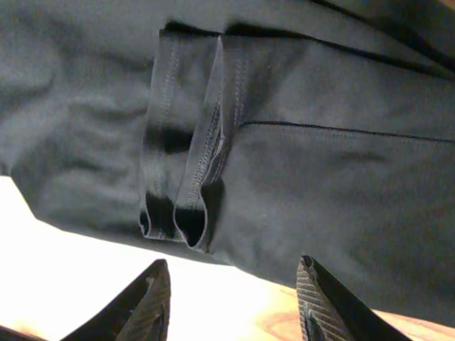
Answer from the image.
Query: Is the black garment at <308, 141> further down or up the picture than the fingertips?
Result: Up
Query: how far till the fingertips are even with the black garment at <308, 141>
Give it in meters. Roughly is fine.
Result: Approx. 0.10m
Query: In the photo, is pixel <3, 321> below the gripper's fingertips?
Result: Yes
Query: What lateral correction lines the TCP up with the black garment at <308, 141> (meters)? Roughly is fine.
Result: 0.04m right
